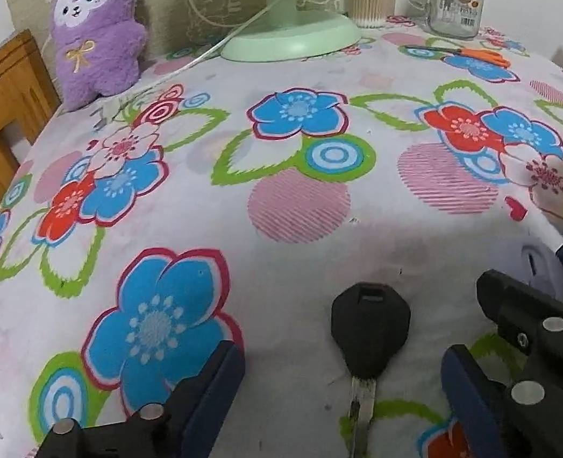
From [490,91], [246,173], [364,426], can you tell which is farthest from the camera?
[490,91]

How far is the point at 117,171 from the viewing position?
226mm

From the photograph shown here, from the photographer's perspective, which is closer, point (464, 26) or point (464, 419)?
point (464, 419)

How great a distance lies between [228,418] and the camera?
0.351 feet

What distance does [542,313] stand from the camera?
0.232 feet

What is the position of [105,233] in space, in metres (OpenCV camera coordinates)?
(-0.110, 0.001, 0.184)

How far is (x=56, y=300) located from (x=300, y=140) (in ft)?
0.593

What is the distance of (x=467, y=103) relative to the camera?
0.738 feet

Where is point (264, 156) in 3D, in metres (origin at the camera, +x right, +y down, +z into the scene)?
(-0.011, -0.045, 0.203)

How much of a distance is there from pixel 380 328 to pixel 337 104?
0.179 m

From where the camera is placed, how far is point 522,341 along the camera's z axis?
0.072 meters

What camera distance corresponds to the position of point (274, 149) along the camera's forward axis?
0.207 meters

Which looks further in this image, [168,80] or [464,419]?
[168,80]

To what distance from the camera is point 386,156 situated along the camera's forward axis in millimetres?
188

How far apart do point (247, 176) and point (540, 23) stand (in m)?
0.740

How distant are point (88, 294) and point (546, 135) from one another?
331 millimetres

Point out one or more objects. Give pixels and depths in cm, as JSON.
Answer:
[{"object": "black key", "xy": [369, 340], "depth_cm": 11.0}, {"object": "desk", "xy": [282, 205], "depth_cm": 17.3}]

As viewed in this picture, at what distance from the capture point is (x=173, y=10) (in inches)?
15.19
